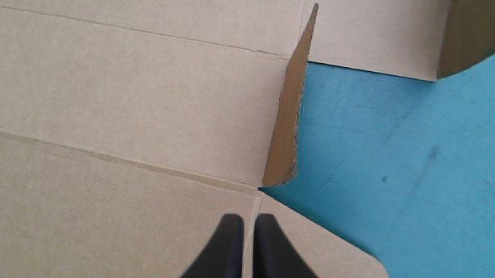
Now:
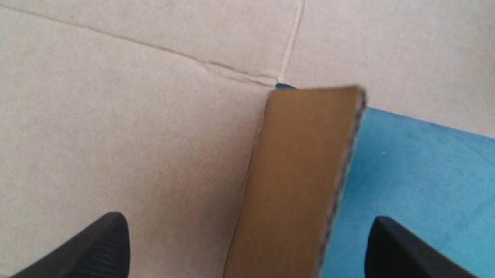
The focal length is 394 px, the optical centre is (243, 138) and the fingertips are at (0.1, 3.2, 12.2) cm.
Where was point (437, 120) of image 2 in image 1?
[374, 70]
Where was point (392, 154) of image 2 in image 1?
[354, 90]
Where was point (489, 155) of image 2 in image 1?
[404, 86]
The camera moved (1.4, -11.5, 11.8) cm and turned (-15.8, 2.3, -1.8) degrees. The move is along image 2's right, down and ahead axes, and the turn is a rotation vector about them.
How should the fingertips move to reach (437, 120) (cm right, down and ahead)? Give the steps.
Same point in image 1: (374, 70)
Lens distortion: small
Corrected for the turn = (374, 70) rotated by (15.8, -2.3, 1.8) degrees = (372, -44)
Disparity in y = -44 − 120 = -164 px
Pixels from centre = -44 − 138 = -182 px
Depth = (focal length × move down − pixels from centre × move ahead) ÷ disparity = (394 × (-11.5) − (-182) × 11.8) ÷ (-164) = (-4531 − (-2147.6)) ÷ (-164) = -2383.4 ÷ (-164) = 14.5 cm
Right of the camera = (x − centre x) × depth ÷ focal length = (437 − 243) × 14.5 ÷ 394 = 7.1 cm
Down from the camera = (y − centre y) × depth ÷ focal length = (120 − 138) × 14.5 ÷ 394 = -0.7 cm
Offset = (right, down, depth) − fingertips = (7.1, -0.7, 14.5) − (0.1, 3.2, 12.2) = (7.0, -3.9, 2.3) cm
Would closing now pinch that exact spot? no
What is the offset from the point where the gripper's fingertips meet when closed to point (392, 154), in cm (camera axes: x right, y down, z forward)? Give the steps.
Same point in image 1: (354, 90)
Lens distortion: small
Corrected for the turn = (354, 90) rotated by (15.8, -2.3, 1.8) degrees = (348, -22)
Disparity in y = -22 − 154 = -176 px
Pixels from centre = -22 − 138 = -160 px
Depth = (focal length × move down − pixels from centre × move ahead) ÷ disparity = (394 × (-11.5) − (-160) × 11.8) ÷ (-176) = (-4531 − (-1888)) ÷ (-176) = -2643 ÷ (-176) = 15.0 cm
Right of the camera = (x − centre x) × depth ÷ focal length = (392 − 243) × 15.0 ÷ 394 = 5.7 cm
Down from the camera = (y − centre y) × depth ÷ focal length = (154 − 138) × 15.0 ÷ 394 = 0.6 cm
Offset = (right, down, depth) − fingertips = (5.7, 0.6, 15.0) − (0.1, 3.2, 12.2) = (5.6, -2.6, 2.8) cm
Would closing now pinch that exact spot? no
